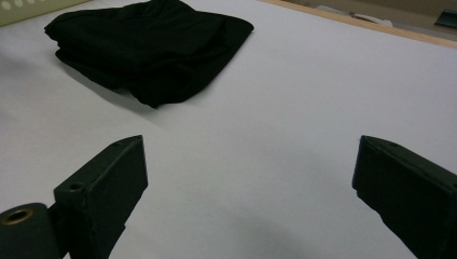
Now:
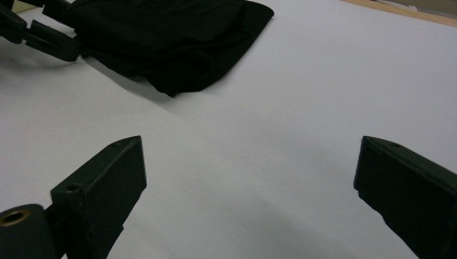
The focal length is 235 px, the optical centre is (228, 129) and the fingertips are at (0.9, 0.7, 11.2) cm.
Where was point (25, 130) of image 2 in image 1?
[5, 143]
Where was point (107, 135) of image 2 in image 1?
[89, 146]
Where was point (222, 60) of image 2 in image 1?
[203, 73]
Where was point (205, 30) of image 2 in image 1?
[186, 44]
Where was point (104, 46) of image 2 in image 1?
[87, 60]
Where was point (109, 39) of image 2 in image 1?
[92, 53]
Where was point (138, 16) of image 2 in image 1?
[121, 31]
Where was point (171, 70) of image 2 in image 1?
[154, 82]
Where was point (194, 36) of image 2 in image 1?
[176, 49]
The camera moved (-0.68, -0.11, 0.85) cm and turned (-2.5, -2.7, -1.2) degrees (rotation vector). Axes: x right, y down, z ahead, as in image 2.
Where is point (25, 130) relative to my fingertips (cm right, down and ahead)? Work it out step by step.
In image 1: (5, 143)
Lens distortion: small
Corrected for the turn = (5, 143) rotated by (2.5, 2.7, 1.2) degrees = (25, 128)
Parallax in y = 128 - 130 = -2 px, too small to triangulate
Depth ≈ 17.5 cm
Right of the camera ≈ -15.3 cm
Down from the camera ≈ 0.1 cm
From the fingertips = (right, down, depth) - fingertips = (-15.3, 0.1, 17.5) - (0.9, 0.7, 11.2) = (-16.2, -0.6, 6.3) cm
Between the fingers? no
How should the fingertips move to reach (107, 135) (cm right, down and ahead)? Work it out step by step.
In image 1: (89, 146)
Lens distortion: small
Corrected for the turn = (89, 146) rotated by (2.5, 2.7, 1.2) degrees = (104, 133)
Parallax in x = 104 - 107 = -3 px, too small to triangulate
Depth ≈ 17.3 cm
Right of the camera = (x - centre x) * depth / focal length = (107 - 228) * 17.3 / 235 = -8.9 cm
Down from the camera = (y - centre y) * depth / focal length = (135 - 129) * 17.3 / 235 = 0.4 cm
From the fingertips = (right, down, depth) - fingertips = (-8.9, 0.4, 17.3) - (0.9, 0.7, 11.2) = (-9.8, -0.3, 6.1) cm
Between the fingers? no
